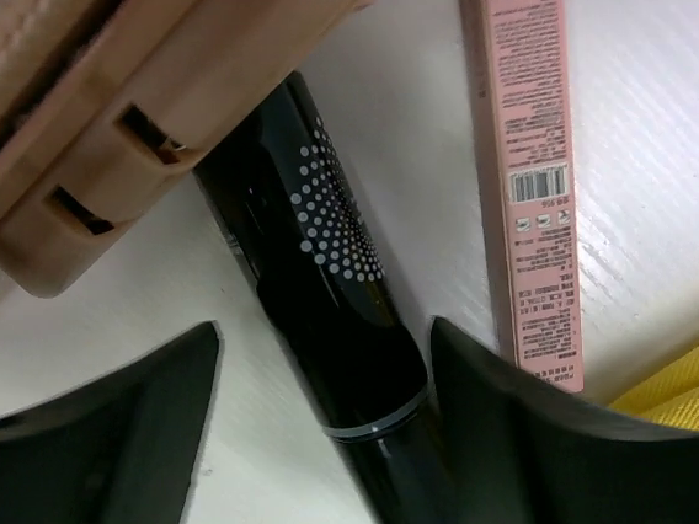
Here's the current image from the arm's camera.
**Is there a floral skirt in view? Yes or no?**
no

**Tell me how far into the scene the long pink carton sits, measured from the camera. Answer in cm. Number only.**
13.8

**Point (80, 397) nearer to the lens than point (298, 427)? Yes or no?**
yes

**What's the z-distance of point (241, 218) from the camera, in cm? Number only.**
11.8

